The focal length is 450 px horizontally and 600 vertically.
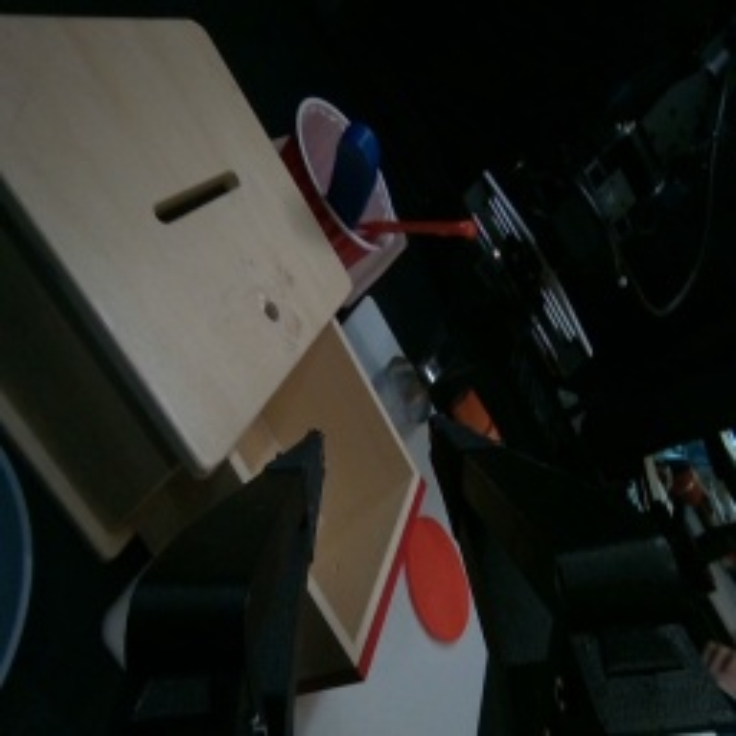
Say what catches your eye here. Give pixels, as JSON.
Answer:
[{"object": "drawer", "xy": [360, 504]}]

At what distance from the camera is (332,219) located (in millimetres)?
301
